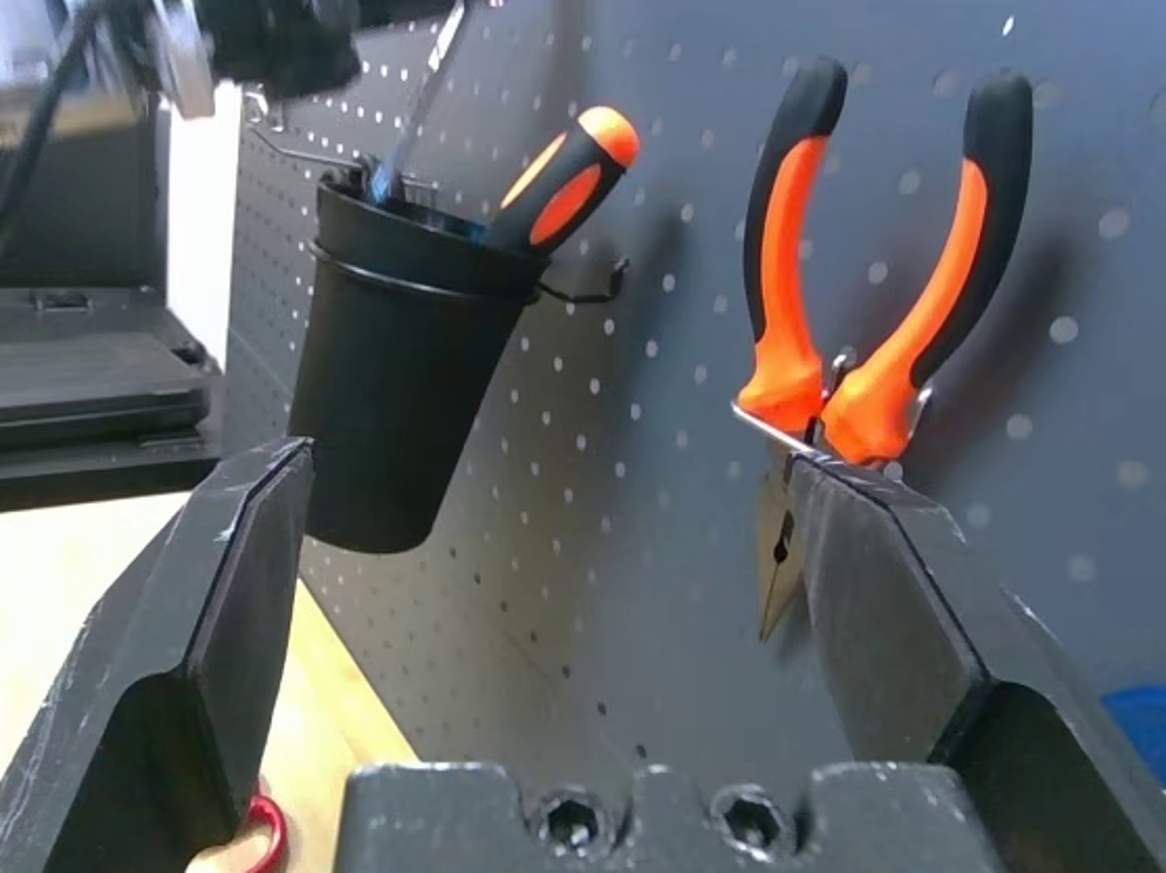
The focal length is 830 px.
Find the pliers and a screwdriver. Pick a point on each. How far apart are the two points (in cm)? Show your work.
Pliers: at (861, 418), depth ~ 20.3 cm
Screwdriver: at (577, 168), depth ~ 25.8 cm
Gap in the image plane ~ 10.1 cm
Depth gap = 25.8 - 20.3 = 5.5 cm
Total distance = sqrt(gap in the image plane**2 + depth gap**2) = sqrt(10.1**2 + 5.5**2) = 11.5 cm
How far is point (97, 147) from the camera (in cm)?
136.7
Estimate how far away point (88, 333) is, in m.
1.224
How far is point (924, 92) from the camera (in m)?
0.212
